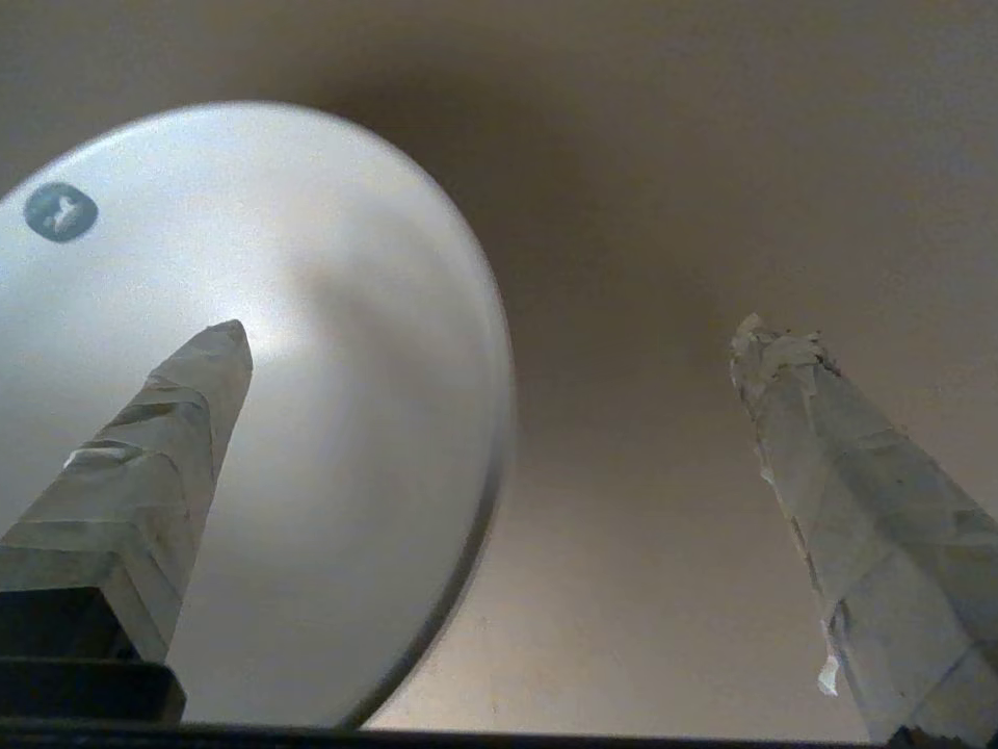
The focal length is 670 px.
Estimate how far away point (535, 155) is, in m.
0.19
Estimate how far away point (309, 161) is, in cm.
13.6
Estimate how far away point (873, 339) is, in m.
0.15
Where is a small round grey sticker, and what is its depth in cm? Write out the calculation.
Position in the image: (60, 209)
Endpoints: (42, 235), (76, 189)
Size in pixels = sqrt((76 - 42)^2 + (235 - 189)^2) = 57 px
Real size ≈ 1.2 cm
Distance = focal length * real size / size in pixels = 670 * 1.2 / 57 = 14.1 cm
